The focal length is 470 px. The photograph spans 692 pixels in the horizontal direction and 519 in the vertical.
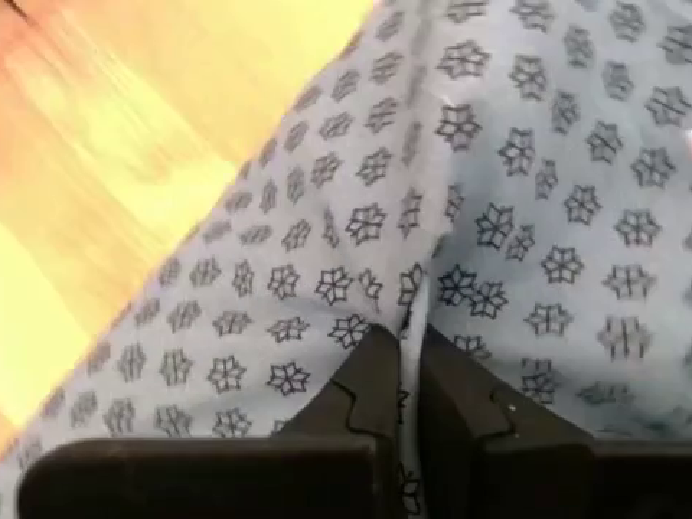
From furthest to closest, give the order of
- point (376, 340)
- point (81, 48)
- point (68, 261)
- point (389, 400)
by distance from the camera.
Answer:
1. point (81, 48)
2. point (68, 261)
3. point (376, 340)
4. point (389, 400)

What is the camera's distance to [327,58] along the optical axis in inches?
8.96

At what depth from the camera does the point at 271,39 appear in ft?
0.77

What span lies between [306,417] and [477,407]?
0.02m

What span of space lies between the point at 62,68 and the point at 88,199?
82mm

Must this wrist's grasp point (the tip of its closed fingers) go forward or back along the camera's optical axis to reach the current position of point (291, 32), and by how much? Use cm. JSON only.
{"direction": "forward", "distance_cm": 12.6}

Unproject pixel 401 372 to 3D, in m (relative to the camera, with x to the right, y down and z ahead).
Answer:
(0.010, 0.021, 0.085)

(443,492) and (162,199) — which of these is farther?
(162,199)

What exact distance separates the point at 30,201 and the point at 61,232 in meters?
0.03

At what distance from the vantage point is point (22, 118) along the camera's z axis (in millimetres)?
246

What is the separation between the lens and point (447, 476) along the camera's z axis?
7.1 cm

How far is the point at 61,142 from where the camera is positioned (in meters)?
0.24

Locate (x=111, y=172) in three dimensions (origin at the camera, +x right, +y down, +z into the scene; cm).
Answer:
(-11.6, -4.3, 23.0)

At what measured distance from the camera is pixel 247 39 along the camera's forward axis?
0.24m

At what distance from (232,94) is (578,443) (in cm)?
23.0

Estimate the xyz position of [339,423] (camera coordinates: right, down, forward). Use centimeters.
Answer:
(-0.1, 2.2, 6.1)

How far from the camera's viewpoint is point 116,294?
0.695 ft

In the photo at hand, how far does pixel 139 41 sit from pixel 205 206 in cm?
10.7

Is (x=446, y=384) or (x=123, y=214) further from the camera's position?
(x=123, y=214)

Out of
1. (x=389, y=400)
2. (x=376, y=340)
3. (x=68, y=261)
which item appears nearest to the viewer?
(x=389, y=400)

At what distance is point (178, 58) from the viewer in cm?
24.2

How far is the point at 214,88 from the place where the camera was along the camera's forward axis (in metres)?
0.23

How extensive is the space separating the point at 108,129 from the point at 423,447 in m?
0.23

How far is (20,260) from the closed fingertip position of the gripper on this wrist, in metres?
0.21

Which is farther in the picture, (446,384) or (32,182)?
(32,182)

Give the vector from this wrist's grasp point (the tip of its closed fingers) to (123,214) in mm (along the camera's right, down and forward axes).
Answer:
(-118, -41, 113)
